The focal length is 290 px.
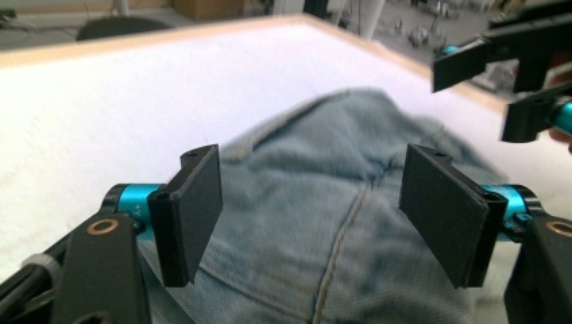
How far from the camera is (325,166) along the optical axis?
0.453ft

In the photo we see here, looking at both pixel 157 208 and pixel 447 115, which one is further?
pixel 447 115

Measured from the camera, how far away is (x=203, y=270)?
11.4cm

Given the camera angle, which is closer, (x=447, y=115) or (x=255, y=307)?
(x=255, y=307)

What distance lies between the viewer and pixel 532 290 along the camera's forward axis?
0.206 feet

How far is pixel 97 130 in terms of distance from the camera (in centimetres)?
22.1

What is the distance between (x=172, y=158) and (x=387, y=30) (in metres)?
3.336

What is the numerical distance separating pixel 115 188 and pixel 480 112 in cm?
43.8

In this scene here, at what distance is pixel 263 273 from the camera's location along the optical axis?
11.0cm

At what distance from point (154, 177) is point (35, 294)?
145 mm

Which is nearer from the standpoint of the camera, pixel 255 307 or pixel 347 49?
pixel 255 307

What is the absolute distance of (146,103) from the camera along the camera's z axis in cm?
25.8

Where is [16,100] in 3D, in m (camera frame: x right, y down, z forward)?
(-0.211, -0.047, 0.229)

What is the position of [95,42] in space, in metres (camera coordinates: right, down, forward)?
(-0.220, -0.137, 0.336)

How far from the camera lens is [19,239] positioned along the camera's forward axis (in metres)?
0.149

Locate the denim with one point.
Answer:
[324,223]

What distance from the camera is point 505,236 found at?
71 mm

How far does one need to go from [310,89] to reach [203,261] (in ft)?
0.865
